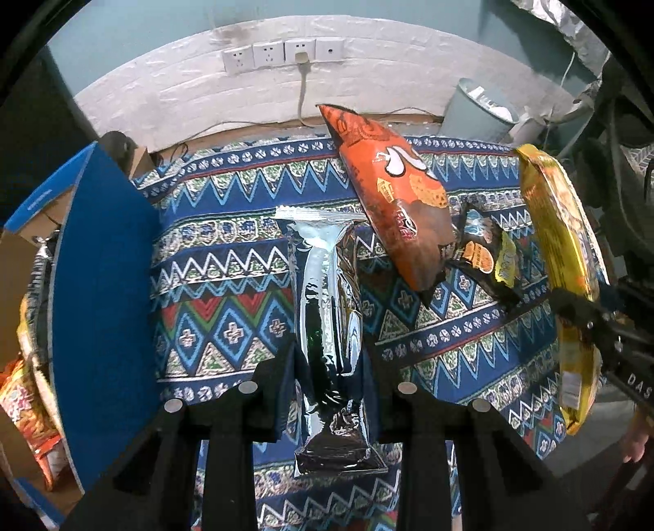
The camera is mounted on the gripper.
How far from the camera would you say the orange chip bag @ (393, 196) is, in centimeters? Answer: 15.2 centimeters
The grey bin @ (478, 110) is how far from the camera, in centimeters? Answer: 50.7 centimeters
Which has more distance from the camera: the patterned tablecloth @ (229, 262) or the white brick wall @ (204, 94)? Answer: the white brick wall
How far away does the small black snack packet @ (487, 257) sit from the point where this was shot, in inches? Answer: 7.8 inches
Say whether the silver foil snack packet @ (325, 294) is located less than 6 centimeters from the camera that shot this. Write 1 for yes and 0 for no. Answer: 0
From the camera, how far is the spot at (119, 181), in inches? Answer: 5.6 inches
